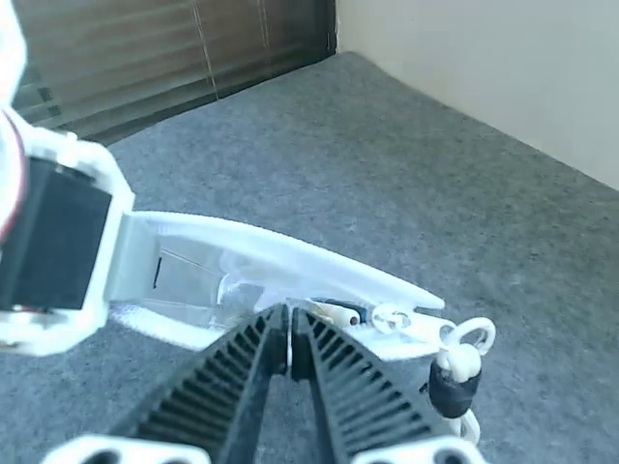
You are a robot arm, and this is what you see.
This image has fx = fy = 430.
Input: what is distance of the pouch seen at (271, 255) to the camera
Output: 14.2 cm
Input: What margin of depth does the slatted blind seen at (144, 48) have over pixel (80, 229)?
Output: 42.3 cm
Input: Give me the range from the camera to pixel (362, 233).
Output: 39.3 cm
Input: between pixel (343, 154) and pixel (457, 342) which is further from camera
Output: pixel (343, 154)
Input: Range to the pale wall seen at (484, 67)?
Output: 47.7 cm
